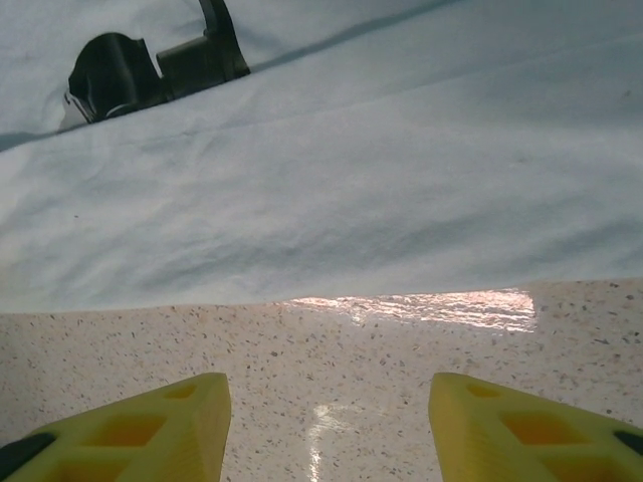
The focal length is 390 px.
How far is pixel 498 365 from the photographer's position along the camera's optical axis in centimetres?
18.2

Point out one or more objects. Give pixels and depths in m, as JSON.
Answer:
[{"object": "shirt", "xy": [333, 201], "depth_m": 0.175}]

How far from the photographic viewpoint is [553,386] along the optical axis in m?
0.177

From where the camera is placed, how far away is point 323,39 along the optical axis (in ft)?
0.489

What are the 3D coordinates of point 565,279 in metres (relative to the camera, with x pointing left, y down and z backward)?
(-0.097, 0.014, -0.157)

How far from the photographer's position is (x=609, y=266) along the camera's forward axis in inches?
5.88

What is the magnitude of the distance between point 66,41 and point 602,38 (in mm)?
220

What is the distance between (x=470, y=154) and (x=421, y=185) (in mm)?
22

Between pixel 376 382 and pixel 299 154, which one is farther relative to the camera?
pixel 376 382

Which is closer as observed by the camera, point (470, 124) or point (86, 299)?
point (470, 124)

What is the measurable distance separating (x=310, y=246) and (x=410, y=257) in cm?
4.7

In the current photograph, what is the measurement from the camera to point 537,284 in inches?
6.36

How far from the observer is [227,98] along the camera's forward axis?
171 millimetres

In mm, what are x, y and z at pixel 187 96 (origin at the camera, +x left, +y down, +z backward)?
(61, -67, -176)

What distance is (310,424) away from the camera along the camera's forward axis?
0.781 ft

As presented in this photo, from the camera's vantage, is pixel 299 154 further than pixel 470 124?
Yes

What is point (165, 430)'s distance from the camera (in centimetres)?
6.4

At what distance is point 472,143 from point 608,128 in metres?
0.043
